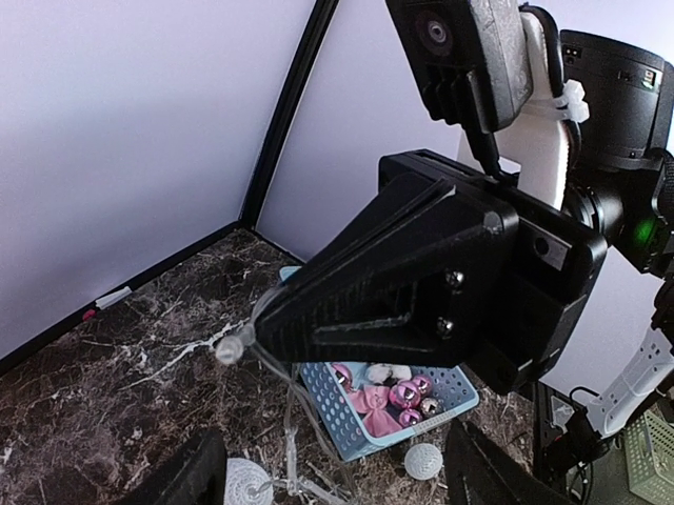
Is the blue basket at (x=335, y=413) out past 0.8 meters from the camera? Answer in JSON.
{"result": false}
So is the loose white ball at (x=427, y=461) further from the camera than 0.3 meters, would you say? Answer in JSON.
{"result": true}
how far away is point (x=66, y=300) from the camera in this shot
(Unit: metres) Answer in JSON.
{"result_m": 0.409}
the depth at point (x=601, y=135) (metres)? Answer in JSON.
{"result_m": 0.126}
If I'm looking through this camera, how far away is point (x=560, y=256) (metres)? Answer in JSON.
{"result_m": 0.099}
